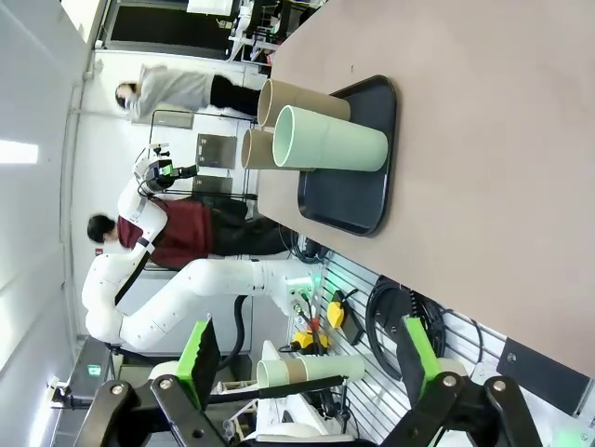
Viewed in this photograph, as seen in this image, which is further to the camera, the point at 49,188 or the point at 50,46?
the point at 49,188

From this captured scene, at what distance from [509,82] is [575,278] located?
0.688 feet

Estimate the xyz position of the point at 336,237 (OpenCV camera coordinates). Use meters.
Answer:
(0.072, 0.011, 0.640)

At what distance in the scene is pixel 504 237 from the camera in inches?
11.85

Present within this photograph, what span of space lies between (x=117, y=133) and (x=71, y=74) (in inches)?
40.36

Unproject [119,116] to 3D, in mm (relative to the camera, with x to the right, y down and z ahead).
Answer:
(-2290, -1477, 3733)

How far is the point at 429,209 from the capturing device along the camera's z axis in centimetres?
41.0

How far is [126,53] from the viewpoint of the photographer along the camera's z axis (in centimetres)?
362.4

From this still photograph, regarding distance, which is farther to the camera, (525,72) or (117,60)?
(117,60)

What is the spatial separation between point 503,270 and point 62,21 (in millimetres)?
4013

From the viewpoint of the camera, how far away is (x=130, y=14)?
3.578m

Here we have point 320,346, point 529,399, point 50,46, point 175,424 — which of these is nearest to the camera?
point 175,424

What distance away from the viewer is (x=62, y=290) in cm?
343.3

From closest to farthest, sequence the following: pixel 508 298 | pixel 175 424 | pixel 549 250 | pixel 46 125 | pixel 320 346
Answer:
pixel 175 424 → pixel 549 250 → pixel 508 298 → pixel 320 346 → pixel 46 125

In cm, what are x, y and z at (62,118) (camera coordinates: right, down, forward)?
(-271.7, -130.9, 306.7)

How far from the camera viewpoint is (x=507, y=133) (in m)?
0.295

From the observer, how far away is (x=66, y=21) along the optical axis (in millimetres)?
2444

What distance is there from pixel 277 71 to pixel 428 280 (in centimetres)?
90.9

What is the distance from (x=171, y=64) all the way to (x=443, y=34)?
4444 millimetres

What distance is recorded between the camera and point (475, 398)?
0.087 metres

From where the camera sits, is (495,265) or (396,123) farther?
(396,123)

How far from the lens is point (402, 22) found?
0.449 m

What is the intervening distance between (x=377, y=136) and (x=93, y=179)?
426.9 cm
